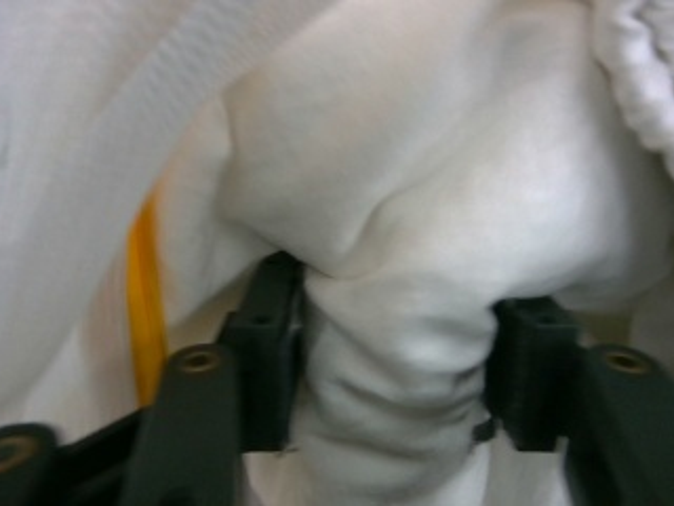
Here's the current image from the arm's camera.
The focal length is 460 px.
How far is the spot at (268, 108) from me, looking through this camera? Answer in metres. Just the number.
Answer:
0.084
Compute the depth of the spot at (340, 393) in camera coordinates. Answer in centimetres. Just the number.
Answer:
8.8
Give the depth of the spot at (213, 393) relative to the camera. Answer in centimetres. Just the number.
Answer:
6.2
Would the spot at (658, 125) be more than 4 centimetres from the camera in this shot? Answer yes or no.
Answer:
yes
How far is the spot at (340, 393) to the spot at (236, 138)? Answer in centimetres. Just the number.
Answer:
5.3
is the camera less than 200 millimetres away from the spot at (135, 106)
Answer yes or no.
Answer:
yes
